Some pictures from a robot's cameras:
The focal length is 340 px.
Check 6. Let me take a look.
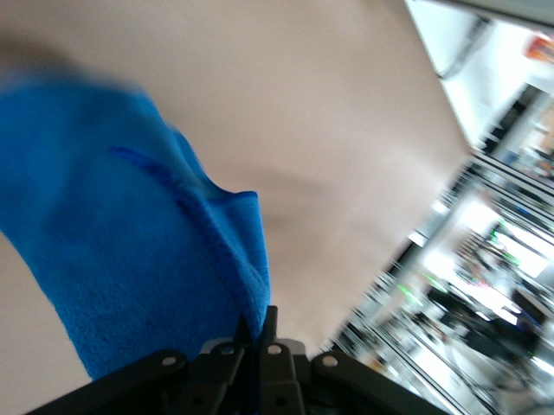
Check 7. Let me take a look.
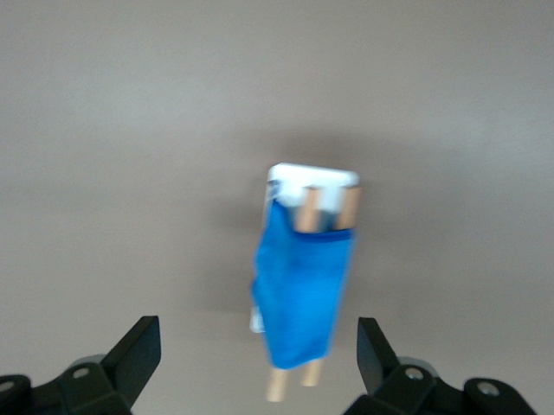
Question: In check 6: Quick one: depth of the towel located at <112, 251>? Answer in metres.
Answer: roughly 0.176 m

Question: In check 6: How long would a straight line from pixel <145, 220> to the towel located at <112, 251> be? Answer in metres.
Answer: roughly 0.023 m

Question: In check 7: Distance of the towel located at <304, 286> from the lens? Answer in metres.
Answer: roughly 0.341 m

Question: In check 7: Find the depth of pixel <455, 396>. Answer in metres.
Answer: roughly 0.100 m

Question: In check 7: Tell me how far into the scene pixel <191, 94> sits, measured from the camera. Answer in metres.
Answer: roughly 0.412 m

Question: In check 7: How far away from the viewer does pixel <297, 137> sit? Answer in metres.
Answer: roughly 0.428 m

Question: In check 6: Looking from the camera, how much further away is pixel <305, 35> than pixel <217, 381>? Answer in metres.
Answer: roughly 0.360 m

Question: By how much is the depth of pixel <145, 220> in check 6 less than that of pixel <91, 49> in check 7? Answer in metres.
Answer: 0.211 m

